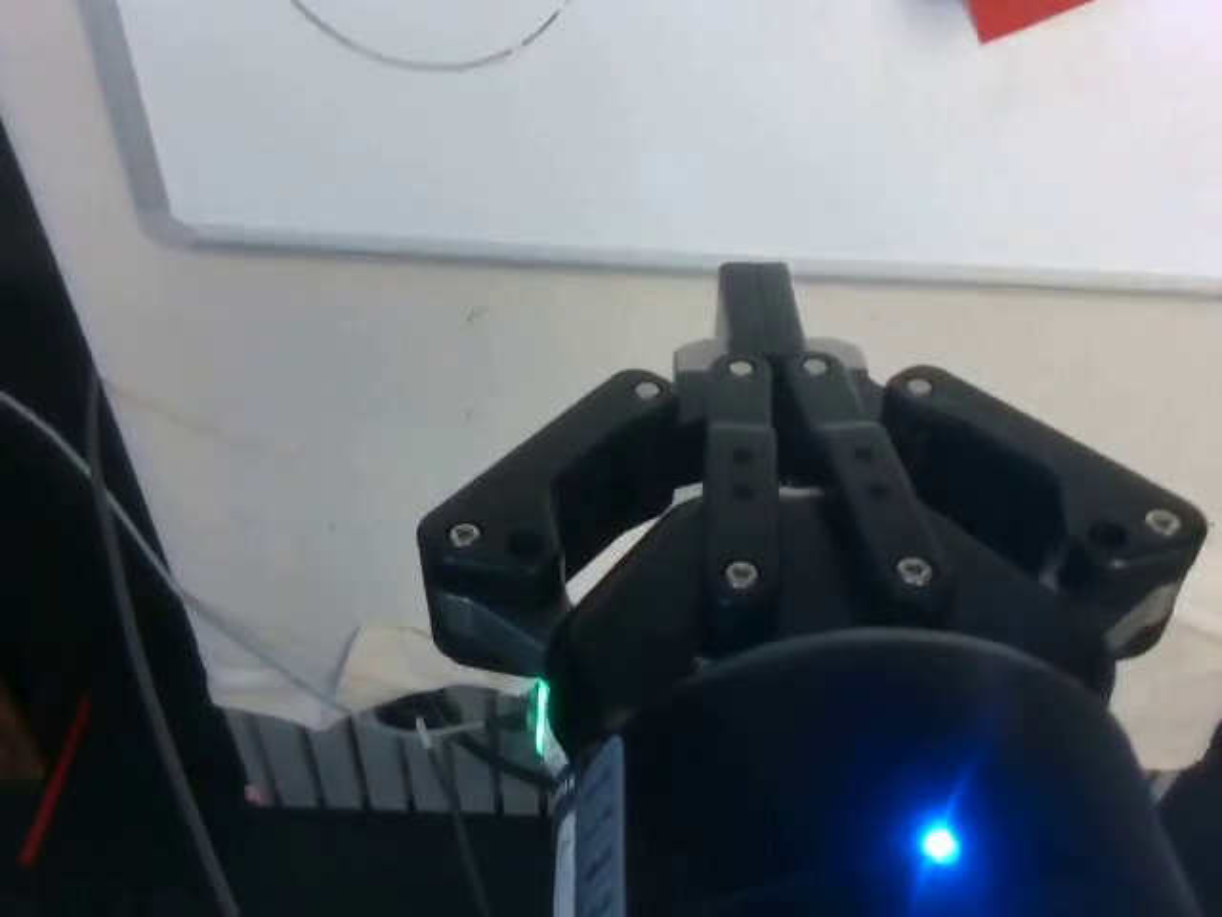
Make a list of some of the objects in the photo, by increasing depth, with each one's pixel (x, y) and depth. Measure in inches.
1. white whiteboard: [869, 138], 22.3 in
2. red object: [29, 853], 42.0 in

